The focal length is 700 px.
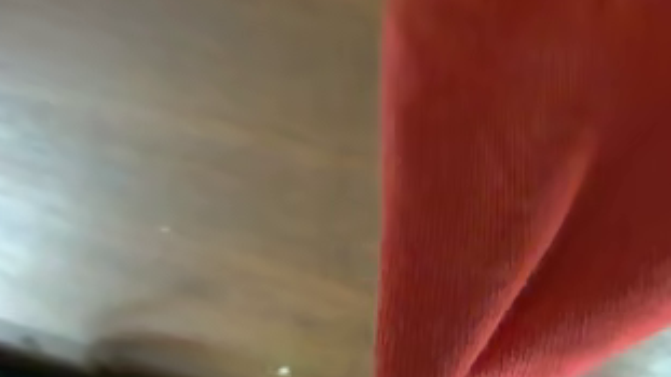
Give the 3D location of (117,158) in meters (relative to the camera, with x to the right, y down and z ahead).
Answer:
(-0.094, -0.013, 0.315)

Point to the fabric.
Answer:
[611,85]

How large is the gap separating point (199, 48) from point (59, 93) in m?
0.067

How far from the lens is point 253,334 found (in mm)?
335

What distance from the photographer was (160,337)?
13.59 inches

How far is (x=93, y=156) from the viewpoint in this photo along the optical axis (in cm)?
31.7

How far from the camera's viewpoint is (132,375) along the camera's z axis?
14.03 inches

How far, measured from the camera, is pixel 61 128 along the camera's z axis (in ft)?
1.036

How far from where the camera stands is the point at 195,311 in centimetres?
33.6

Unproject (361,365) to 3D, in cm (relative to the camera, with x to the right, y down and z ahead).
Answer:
(1.3, 8.5, 33.2)

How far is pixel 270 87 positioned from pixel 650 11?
0.482 feet

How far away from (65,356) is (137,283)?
6.2cm

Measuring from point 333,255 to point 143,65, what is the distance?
0.370 ft

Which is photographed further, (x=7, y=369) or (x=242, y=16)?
(x=7, y=369)

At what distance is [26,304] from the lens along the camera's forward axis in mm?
352

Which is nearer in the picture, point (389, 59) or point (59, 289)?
point (389, 59)

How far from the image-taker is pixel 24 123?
1.044ft

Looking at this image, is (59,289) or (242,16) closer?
(242,16)
